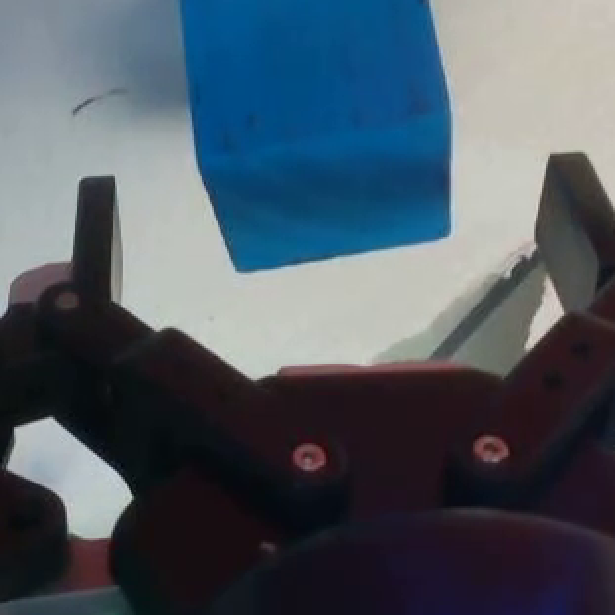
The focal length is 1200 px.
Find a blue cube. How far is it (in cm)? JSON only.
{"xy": [319, 89], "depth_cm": 23.6}
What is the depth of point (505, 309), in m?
0.410
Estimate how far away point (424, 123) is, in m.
0.229
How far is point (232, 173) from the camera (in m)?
0.239
